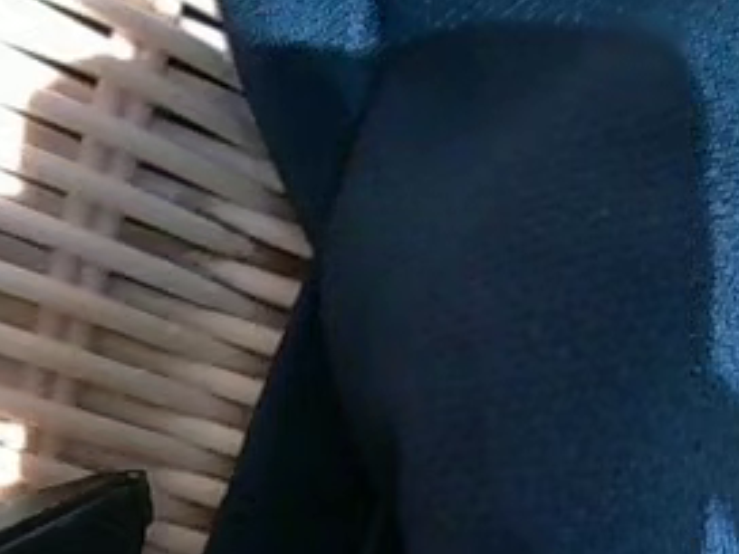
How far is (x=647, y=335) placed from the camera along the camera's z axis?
0.087 meters

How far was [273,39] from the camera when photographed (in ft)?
0.361

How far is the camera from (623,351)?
0.087 metres

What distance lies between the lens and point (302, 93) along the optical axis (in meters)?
0.109

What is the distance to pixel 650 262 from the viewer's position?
0.286ft

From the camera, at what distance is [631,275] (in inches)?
3.45

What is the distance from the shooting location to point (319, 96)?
0.355 feet
